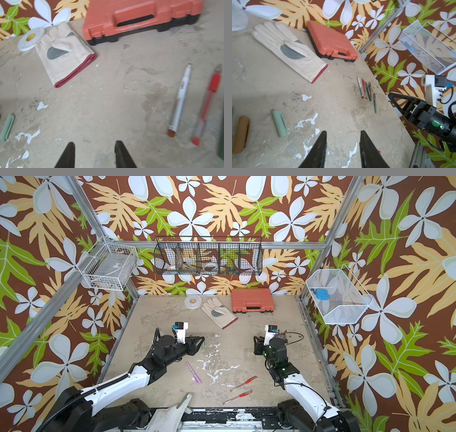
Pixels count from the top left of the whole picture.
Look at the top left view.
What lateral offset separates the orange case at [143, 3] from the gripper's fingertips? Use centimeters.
For the orange case at [143, 3]: 11.5 cm to the right.
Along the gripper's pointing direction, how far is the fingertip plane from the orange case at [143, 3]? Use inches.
Approximately 11.4 in.
